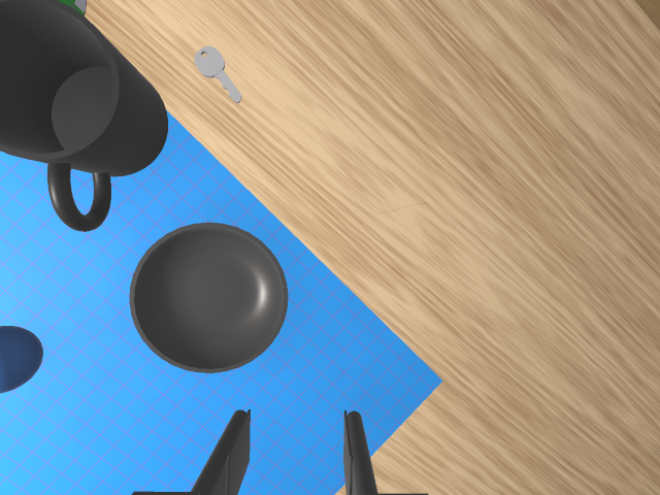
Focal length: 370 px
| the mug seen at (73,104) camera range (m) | 0.249 |
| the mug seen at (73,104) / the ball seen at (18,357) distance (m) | 0.168 |
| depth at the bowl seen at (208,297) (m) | 0.273 |
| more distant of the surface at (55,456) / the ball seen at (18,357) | surface at (55,456) |
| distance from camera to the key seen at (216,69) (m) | 0.260 |
